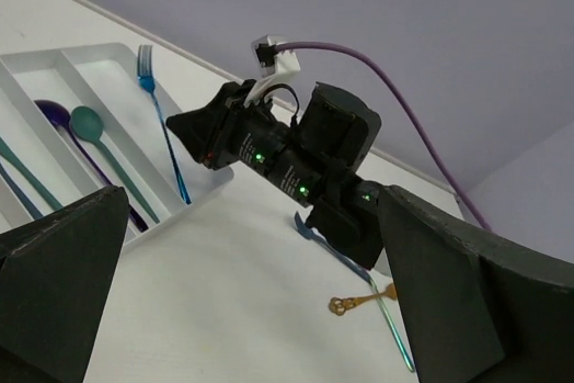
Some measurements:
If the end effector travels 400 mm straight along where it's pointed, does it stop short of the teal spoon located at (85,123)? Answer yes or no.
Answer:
no
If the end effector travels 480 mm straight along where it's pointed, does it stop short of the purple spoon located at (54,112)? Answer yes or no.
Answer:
no
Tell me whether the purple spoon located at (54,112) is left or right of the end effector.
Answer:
It's left for the purple spoon located at (54,112).
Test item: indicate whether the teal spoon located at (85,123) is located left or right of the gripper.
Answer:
From what I can see, left.
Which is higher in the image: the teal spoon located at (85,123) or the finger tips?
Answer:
The teal spoon located at (85,123) is higher in the image.
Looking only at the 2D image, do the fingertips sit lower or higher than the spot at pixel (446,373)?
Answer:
The fingertips are higher in the 2D image.
